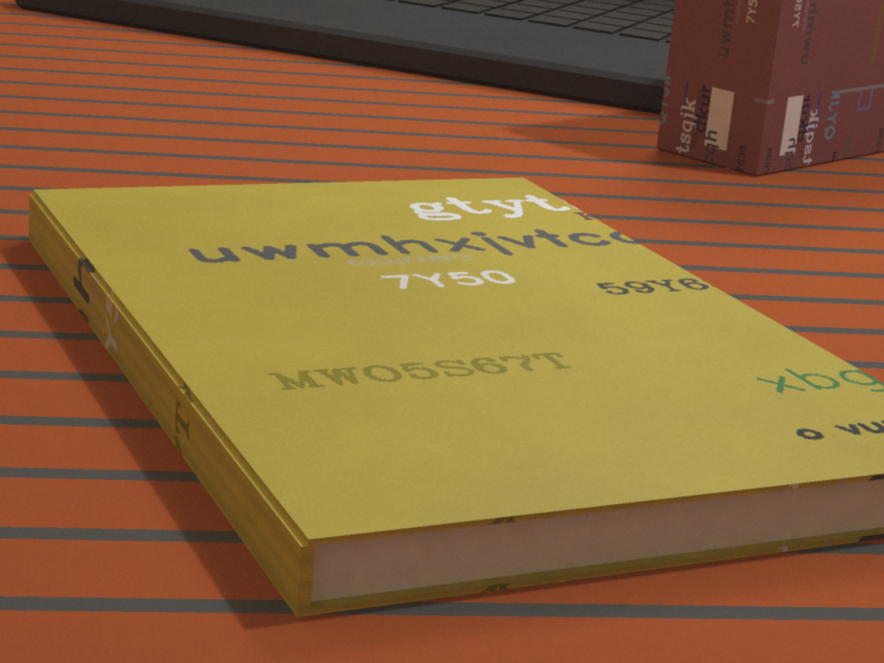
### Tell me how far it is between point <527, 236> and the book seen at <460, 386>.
10.0 centimetres.

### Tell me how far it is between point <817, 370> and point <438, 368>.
7.2 centimetres.

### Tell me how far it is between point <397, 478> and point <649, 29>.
46.6 centimetres.

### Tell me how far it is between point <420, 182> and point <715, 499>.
18.1 centimetres.

